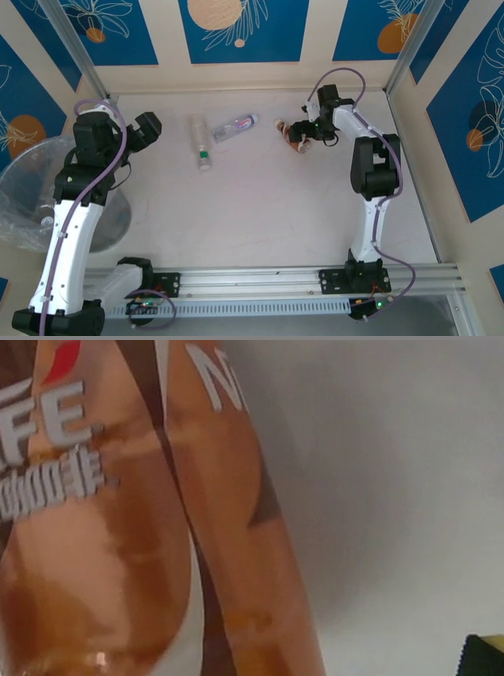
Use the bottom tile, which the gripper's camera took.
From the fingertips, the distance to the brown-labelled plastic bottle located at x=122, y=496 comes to 2.9 cm.
